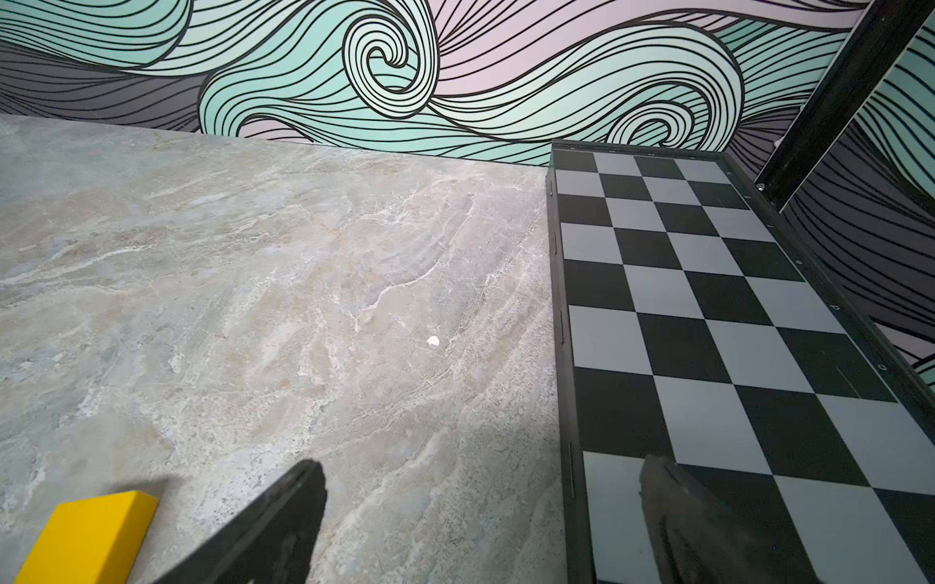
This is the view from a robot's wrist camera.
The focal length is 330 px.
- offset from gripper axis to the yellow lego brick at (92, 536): left 16.1 cm and down 6.0 cm
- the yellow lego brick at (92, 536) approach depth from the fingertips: 1.6 cm
